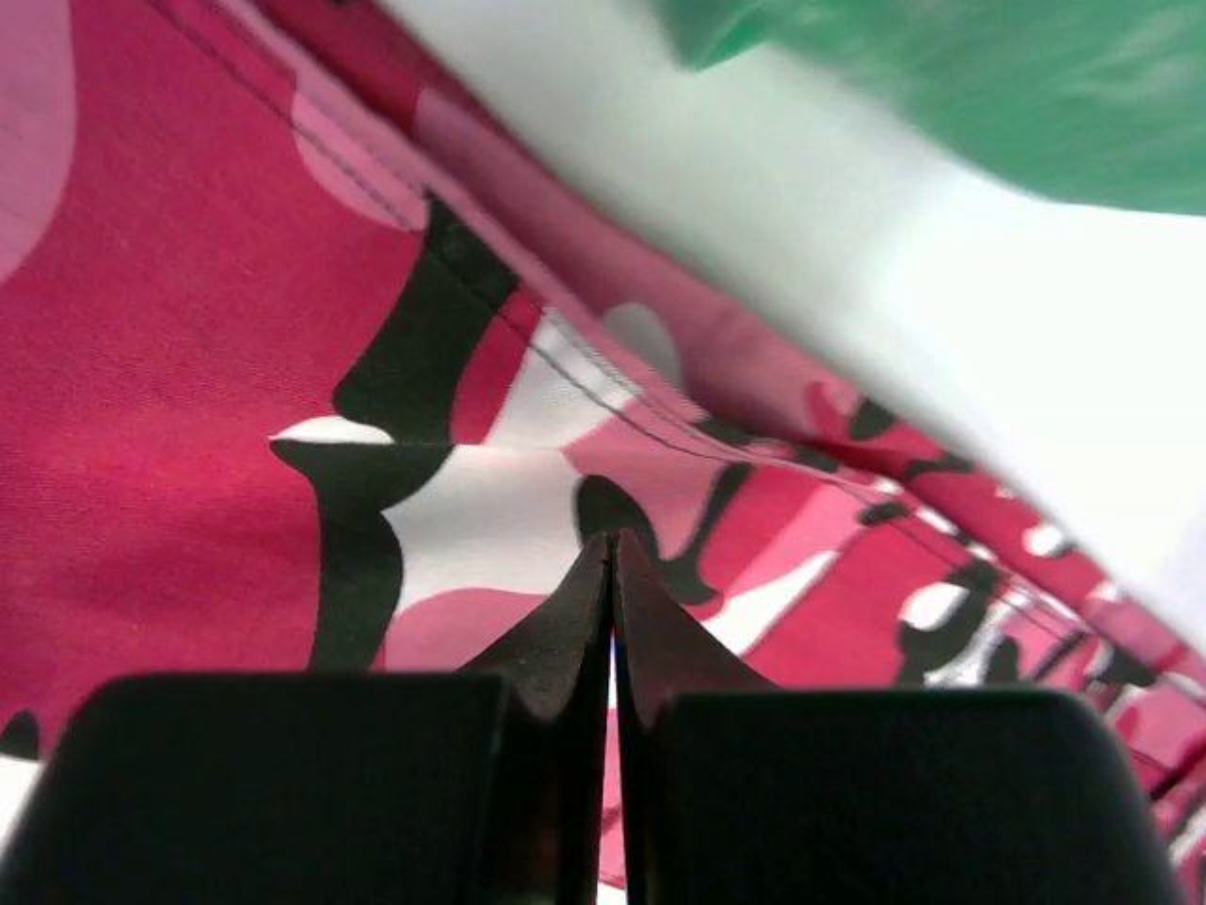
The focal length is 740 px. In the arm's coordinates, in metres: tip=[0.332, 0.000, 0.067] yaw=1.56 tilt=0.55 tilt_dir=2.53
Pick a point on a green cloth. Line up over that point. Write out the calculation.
Green cloth: pixel (1075, 98)
Going straight down, the gripper lands at: (535, 438)
Error right in the image: about 0.077 m
Error up in the image: about 0.082 m
Image right, in the arm's axes = (cos(yaw), sin(yaw)) = (cos(1.56), sin(1.56)) = (0.011, 1.000)
Image up, in the arm's axes = (-sin(yaw), cos(yaw)) = (-1.000, 0.011)
Move = error right * image right + error up * image up = 0.077 * (0.011, 1.000) + 0.082 * (-1.000, 0.011) = (-0.081, 0.078) m
Target = tip + move = (0.332, 0.000) + (-0.081, 0.078) = (0.251, 0.078) m
Length of the move = sqrt((-0.081)^2 + 0.078^2) = 0.112 m
Lined up before moving (within 0.02 m)? 0.112 >= 0.02, so no
